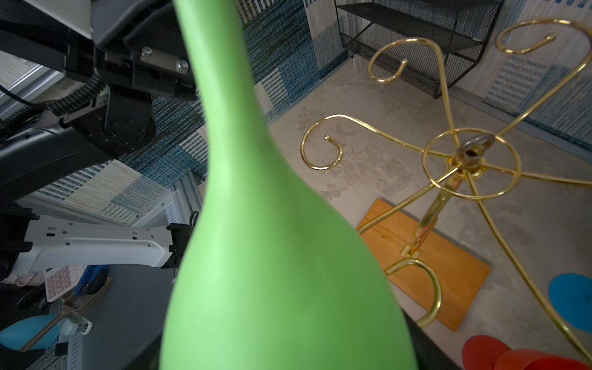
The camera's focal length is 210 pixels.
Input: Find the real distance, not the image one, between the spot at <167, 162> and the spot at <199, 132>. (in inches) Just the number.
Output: 5.6
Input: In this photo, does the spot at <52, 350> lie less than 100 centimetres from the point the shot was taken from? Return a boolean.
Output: true
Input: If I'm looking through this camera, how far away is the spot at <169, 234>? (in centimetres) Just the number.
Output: 44.0
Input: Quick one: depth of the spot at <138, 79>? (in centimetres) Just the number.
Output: 14.6
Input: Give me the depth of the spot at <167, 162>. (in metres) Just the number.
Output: 0.681
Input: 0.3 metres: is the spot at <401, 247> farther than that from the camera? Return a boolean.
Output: true
